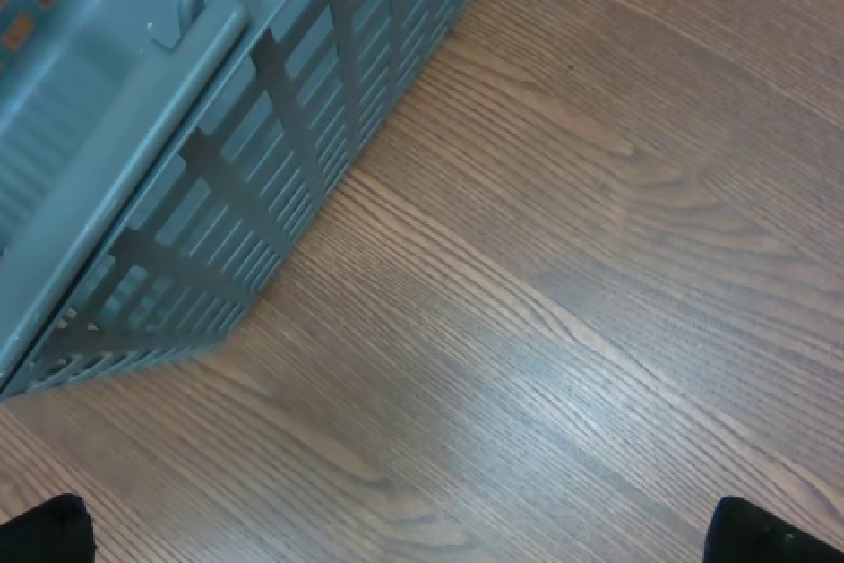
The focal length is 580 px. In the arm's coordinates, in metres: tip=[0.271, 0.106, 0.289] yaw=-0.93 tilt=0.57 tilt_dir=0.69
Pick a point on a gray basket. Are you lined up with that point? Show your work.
Gray basket: at (2, 178)
Spot straight below the gripper: (400, 427)
Gap right in the picture ≈ -0.281 m
Gap up in the picture ≈ 0.170 m
Picture right, in the arm's axes = (cos(yaw), sin(yaw)) = (cos(-0.93), sin(-0.93)) = (0.598, -0.802)
Picture up, in the arm's axes = (-sin(yaw), cos(yaw)) = (0.802, 0.598)
Move = gap right · picture right + gap up · picture up = -0.281 · (0.598, -0.802) + 0.170 · (0.802, 0.598) = (-0.032, 0.327) m
New position = tip + move = (0.271, 0.106) + (-0.032, 0.327) = (0.239, 0.433) m
Length of the move = √((-0.032)² + 0.327²) = 0.329 m
Lined up (within 0.02 m)? 0.329 ≥ 0.02, so no
